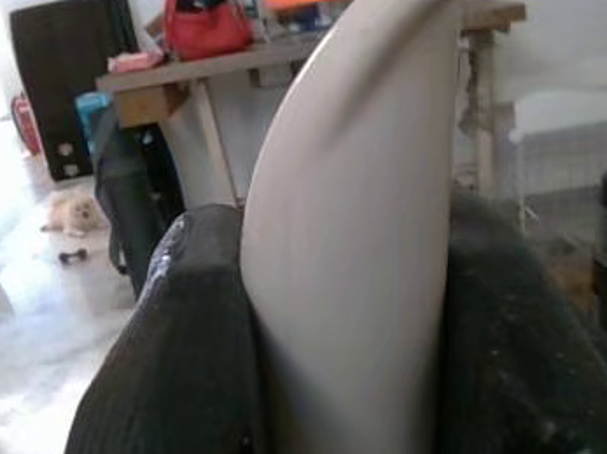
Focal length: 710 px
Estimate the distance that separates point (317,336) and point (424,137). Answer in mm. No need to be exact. 21 millimetres.
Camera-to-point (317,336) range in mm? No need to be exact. 68 millimetres.
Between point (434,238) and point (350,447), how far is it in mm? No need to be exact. 24 millimetres.
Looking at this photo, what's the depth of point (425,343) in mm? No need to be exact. 70 millimetres.
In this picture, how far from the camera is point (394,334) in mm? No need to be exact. 68 millimetres.
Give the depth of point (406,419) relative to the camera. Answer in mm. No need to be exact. 73 millimetres.
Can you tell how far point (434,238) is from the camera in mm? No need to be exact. 68 millimetres.
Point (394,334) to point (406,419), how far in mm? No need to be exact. 11 millimetres.
